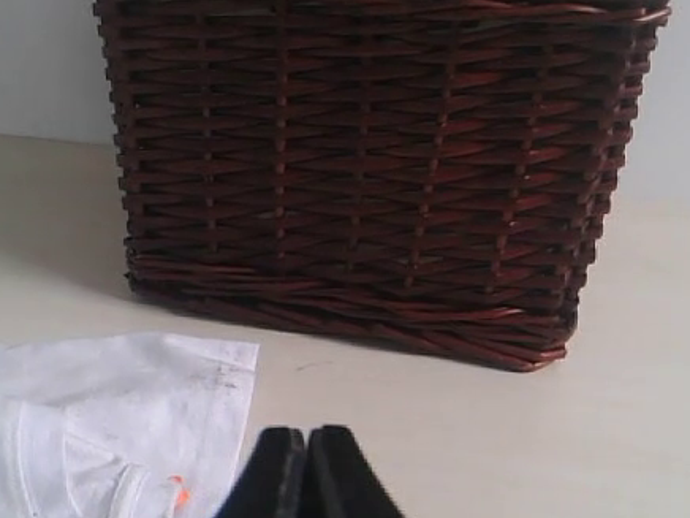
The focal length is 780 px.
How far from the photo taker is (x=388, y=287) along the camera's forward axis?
1.509 feet

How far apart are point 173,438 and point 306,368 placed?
0.308 ft

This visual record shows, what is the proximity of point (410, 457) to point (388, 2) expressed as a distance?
22.2 cm

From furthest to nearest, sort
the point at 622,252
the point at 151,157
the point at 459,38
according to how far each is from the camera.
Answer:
the point at 622,252 → the point at 151,157 → the point at 459,38

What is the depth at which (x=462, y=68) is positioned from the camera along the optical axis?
387 millimetres

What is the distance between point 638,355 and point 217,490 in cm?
27.4

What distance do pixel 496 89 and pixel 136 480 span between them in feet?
0.837

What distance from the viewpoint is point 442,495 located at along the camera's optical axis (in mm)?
374

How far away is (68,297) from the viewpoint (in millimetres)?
502

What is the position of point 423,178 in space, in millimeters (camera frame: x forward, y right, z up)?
(421, 42, 43)

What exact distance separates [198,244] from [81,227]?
159 mm

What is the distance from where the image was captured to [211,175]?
1.451ft

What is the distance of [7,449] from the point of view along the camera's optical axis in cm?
35.2

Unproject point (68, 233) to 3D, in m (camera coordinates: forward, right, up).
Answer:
(0.575, -0.207, 0.019)

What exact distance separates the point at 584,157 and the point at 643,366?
14.7 cm

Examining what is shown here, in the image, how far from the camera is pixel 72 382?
41.3 cm

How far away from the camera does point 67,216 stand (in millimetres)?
597

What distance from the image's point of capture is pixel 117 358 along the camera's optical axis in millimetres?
434

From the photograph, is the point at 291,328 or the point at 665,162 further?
the point at 665,162

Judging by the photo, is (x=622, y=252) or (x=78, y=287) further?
(x=622, y=252)

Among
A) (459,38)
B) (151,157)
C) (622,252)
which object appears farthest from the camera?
(622,252)

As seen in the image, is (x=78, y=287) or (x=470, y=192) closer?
(x=470, y=192)

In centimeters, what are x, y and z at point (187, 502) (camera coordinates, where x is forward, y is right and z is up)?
(35.1, -7.2, -11.1)
